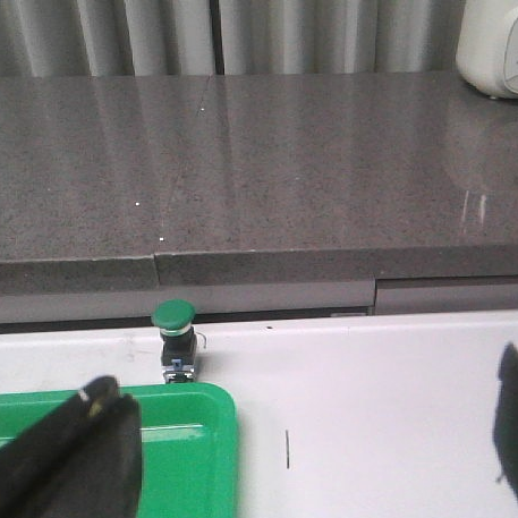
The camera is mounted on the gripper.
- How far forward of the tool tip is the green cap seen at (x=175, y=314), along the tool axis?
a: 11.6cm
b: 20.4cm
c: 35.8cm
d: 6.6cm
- c
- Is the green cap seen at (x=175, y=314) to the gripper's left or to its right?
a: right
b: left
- b
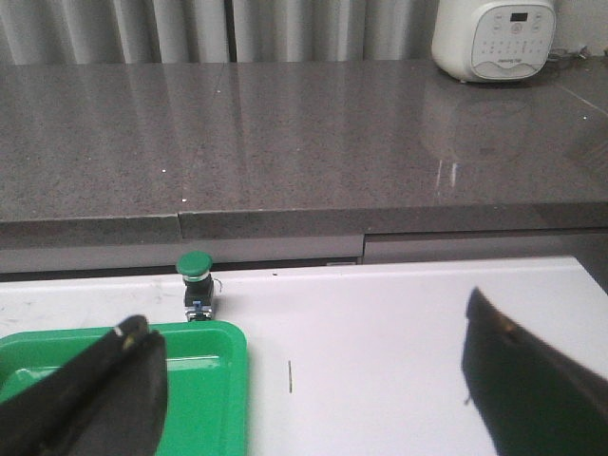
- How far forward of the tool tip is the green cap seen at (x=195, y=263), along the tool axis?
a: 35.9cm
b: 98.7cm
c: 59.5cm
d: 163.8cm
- a
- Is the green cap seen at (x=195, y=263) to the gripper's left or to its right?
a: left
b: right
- a
